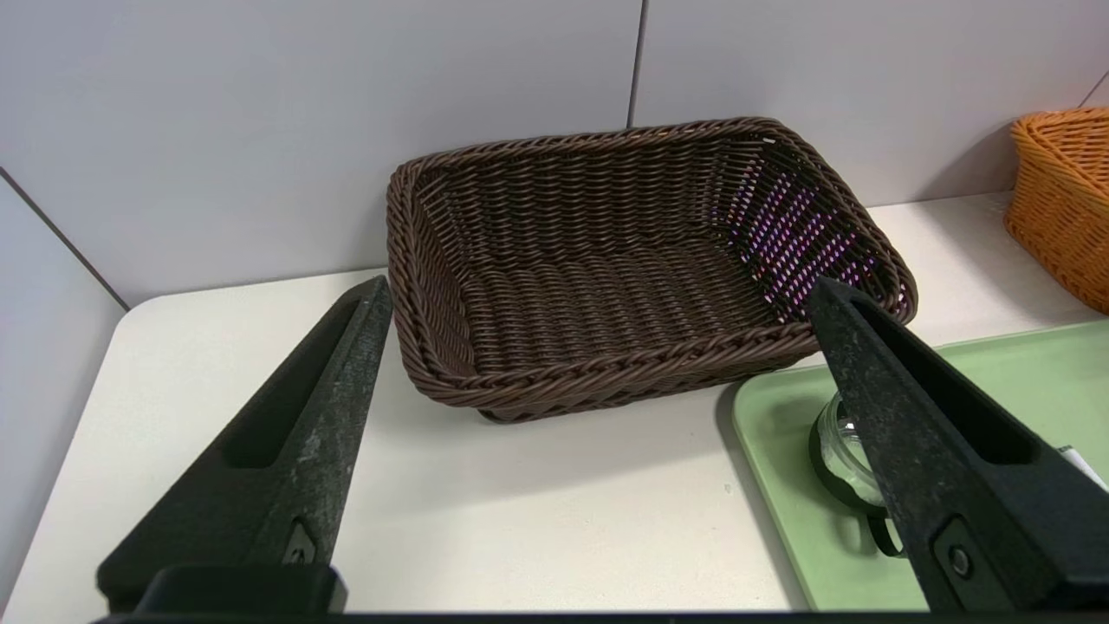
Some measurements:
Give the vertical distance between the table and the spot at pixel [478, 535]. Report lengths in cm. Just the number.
0.0
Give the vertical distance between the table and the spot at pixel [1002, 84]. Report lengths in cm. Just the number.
11.4
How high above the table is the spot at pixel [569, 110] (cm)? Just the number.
12.5
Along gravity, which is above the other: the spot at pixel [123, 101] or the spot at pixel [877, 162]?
spot at pixel [123, 101]
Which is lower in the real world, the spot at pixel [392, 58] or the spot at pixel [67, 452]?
spot at pixel [67, 452]
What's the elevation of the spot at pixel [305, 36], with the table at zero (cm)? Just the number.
18.8
